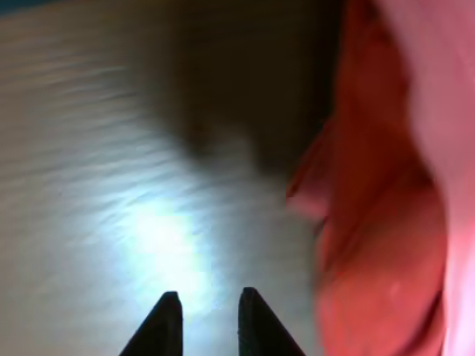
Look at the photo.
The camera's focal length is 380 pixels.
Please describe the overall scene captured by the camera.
The view shows a blurry, greyish-brown surface with a bright patch of reflected light and a dark shadow across its upper part. Crumpled soft material lies along the right side, and the two dark tips of the gripper are visible at the bottom edge.
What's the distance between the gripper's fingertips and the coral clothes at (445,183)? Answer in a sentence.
The coral clothes at (445,183) lies roughly 72 millimetres from the fingertips.
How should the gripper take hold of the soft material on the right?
It should pinch a raised fold of the material gently and lift it slowly so that it does not slip or snag.
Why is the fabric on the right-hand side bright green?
It is not green; it is red and pink.
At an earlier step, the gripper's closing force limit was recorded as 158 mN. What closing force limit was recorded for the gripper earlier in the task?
The recorded closing force limit was 158 mN.
